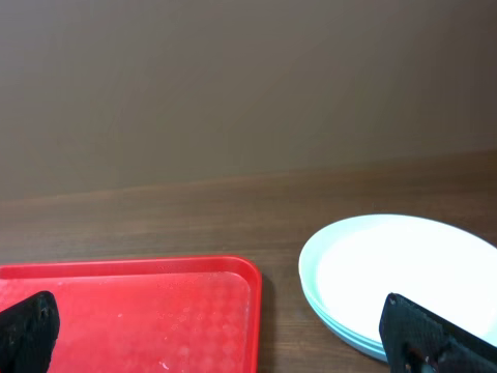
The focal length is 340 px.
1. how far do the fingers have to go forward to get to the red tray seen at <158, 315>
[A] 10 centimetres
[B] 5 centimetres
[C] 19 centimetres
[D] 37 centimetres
C
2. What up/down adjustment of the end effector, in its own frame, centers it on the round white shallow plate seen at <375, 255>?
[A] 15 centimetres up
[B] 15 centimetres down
B
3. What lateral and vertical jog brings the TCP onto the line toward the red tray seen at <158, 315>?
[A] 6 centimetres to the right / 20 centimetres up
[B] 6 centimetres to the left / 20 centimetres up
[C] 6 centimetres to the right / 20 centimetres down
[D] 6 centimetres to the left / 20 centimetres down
D
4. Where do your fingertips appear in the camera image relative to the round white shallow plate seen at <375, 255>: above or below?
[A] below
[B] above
A
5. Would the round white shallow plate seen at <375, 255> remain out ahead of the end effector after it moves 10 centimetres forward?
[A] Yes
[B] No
A
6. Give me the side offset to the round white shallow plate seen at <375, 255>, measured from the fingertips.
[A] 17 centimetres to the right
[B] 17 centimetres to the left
A
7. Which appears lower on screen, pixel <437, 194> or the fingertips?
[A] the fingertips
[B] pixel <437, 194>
A
